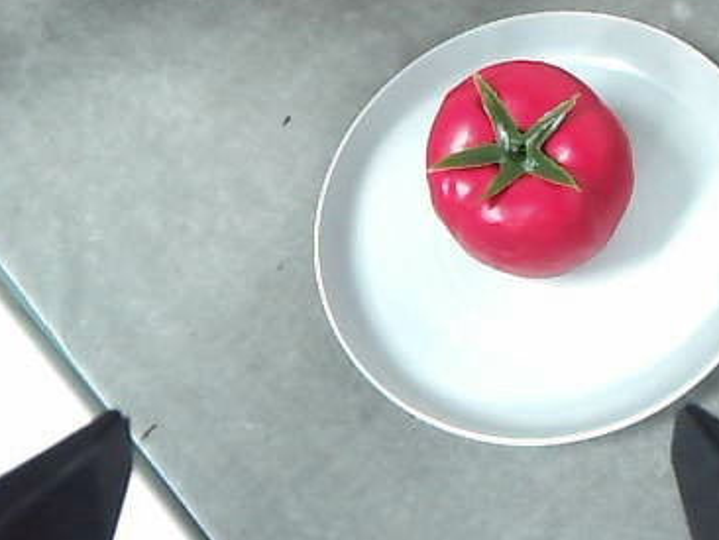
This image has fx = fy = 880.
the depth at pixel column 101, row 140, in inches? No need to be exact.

19 in.

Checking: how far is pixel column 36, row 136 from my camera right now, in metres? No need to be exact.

0.49 m.

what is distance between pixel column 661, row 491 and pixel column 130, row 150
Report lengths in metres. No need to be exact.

0.30 m.

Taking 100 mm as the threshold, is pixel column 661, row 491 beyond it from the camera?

Yes.

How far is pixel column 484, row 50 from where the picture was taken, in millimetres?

390 mm.

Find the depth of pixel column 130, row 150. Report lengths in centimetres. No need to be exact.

46 cm.

